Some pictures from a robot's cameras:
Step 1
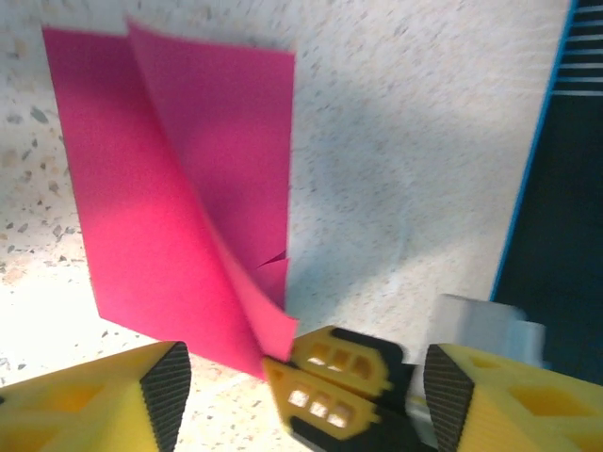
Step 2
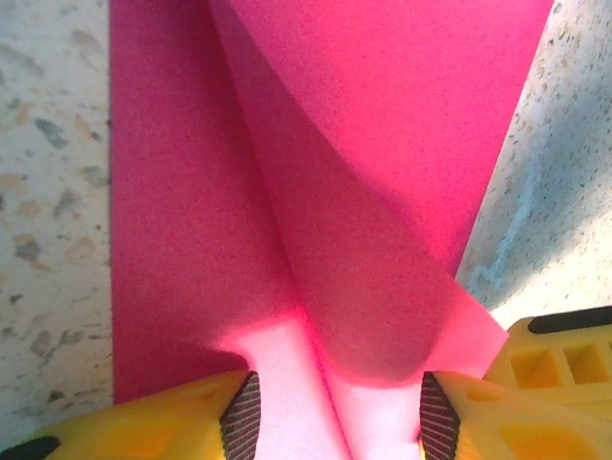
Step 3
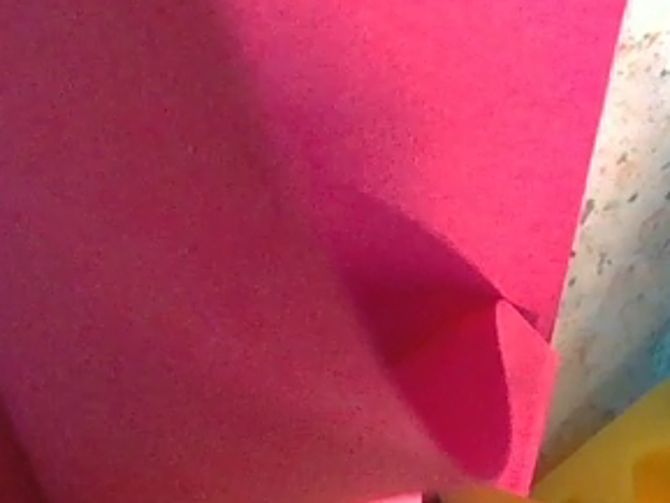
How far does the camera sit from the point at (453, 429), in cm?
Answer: 8.9 centimeters
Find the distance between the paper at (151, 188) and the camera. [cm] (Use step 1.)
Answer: 13.4 centimeters
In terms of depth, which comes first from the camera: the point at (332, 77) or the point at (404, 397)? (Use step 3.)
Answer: the point at (332, 77)
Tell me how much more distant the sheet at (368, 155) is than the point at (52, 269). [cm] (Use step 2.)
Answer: 2.6 centimeters
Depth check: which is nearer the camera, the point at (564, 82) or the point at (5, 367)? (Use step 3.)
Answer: the point at (5, 367)
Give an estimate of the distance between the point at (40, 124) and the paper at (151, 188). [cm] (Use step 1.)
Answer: 3.9 centimeters
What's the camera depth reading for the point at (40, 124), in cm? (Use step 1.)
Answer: 10.7 centimeters
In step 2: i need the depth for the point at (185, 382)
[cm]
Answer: 8.2 centimeters
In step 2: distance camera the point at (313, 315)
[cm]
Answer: 9.3 centimeters
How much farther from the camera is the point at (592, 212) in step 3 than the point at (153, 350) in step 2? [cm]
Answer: 2.7 centimeters
